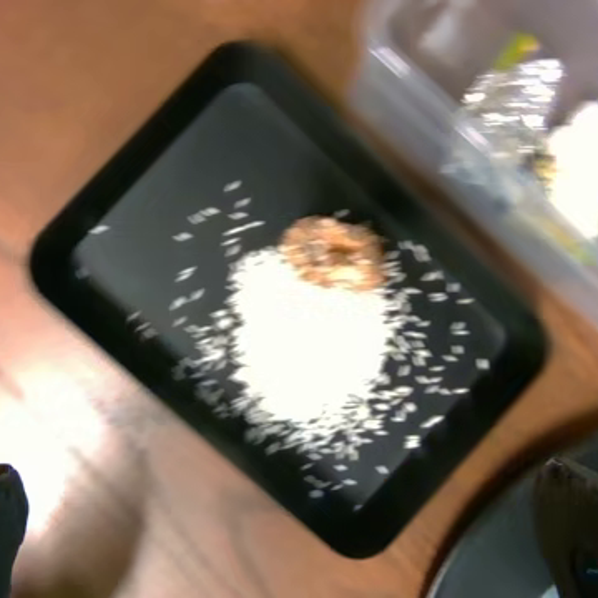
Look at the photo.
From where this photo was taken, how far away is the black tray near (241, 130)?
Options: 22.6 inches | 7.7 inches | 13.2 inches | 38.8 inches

13.2 inches

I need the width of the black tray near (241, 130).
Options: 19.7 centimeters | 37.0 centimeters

19.7 centimeters

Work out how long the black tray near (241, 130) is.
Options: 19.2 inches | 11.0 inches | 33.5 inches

11.0 inches

